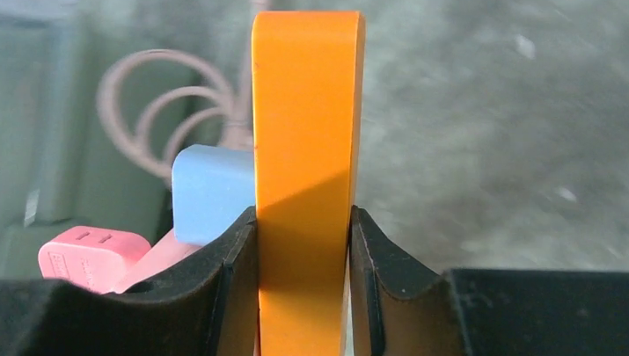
> What's the length of the vector from the point at [413, 272] to the point at [513, 127]? Report lengths in cm.
11.8 centimetres
> closer one? the point at [413, 272] / the point at [206, 127]
The point at [413, 272]
> How far do you reckon the point at [446, 76] is from the point at [55, 74]? Report lengths in cm.
28.3 centimetres
> the point at [85, 70] or the point at [446, 76] nearer to camera
The point at [446, 76]
> What's the depth to the point at [222, 292]? Report lengths in cm.
9.0 centimetres
> In this picture, how far from the camera is the point at [55, 74]? Report lengths in cm.
29.1 centimetres
